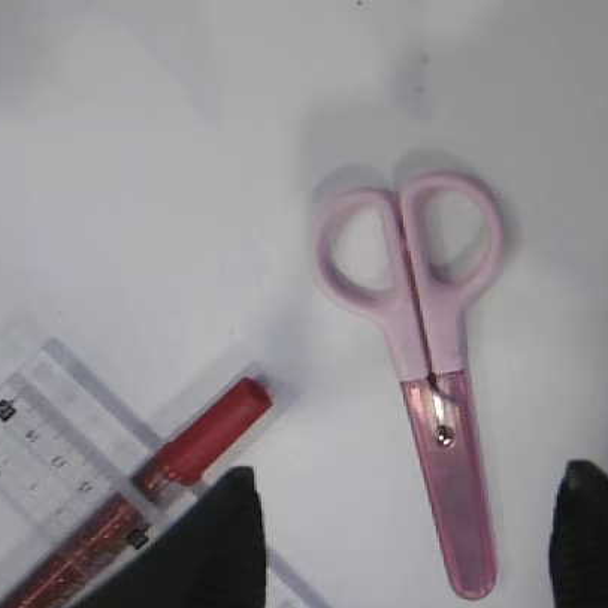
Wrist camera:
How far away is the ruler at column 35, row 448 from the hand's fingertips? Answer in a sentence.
The Euclidean distance from the gripper fingertips to the ruler at column 35, row 448 is 129 mm.
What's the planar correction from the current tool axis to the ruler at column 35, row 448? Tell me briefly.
Shift 99 mm left and 39 mm down.
